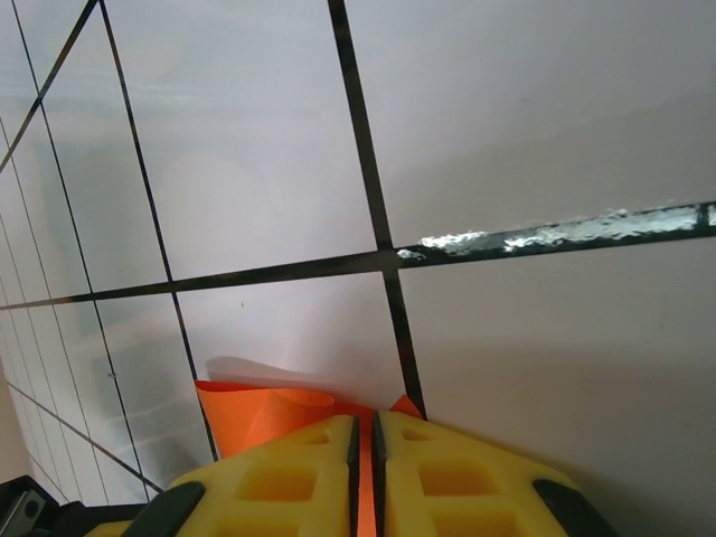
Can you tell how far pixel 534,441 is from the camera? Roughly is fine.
Depth: 7 centimeters.
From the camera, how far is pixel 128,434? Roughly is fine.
24 centimeters.
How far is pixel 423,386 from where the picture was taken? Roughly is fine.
Roughly 8 centimeters.
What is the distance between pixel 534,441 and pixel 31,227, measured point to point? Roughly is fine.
Estimated: 33 centimeters.
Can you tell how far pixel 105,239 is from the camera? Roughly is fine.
Its depth is about 19 centimeters.
